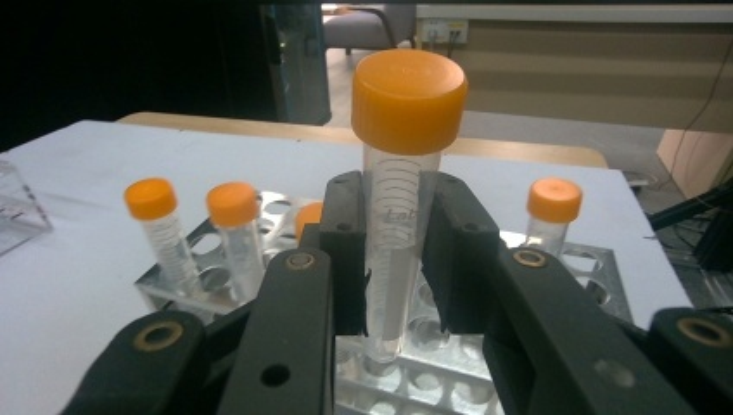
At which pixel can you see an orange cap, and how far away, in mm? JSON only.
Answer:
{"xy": [410, 97], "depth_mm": 55}

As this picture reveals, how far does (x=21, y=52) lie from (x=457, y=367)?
4.225 ft

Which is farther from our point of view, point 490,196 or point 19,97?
point 19,97

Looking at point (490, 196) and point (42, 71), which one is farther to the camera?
point (42, 71)

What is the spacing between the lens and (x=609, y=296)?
180mm

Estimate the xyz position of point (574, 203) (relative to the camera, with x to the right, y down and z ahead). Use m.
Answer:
(0.087, -0.002, 0.156)

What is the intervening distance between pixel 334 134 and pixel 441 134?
54.2cm

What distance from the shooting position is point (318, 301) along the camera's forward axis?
0.203ft

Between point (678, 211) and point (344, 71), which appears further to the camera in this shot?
point (344, 71)

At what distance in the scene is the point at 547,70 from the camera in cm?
136.6

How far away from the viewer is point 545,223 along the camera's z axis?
0.162 m

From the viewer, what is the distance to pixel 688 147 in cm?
157.2

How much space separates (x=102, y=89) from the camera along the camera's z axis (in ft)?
3.838

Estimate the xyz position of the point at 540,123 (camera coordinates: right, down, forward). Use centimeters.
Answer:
(101.9, -48.9, 219.1)

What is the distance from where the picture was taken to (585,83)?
4.399 ft

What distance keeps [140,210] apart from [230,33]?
56.75 inches

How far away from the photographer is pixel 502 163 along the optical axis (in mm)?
447

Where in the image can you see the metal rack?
(484, 370)

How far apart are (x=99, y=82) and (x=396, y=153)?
1422mm

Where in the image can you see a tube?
(398, 208)
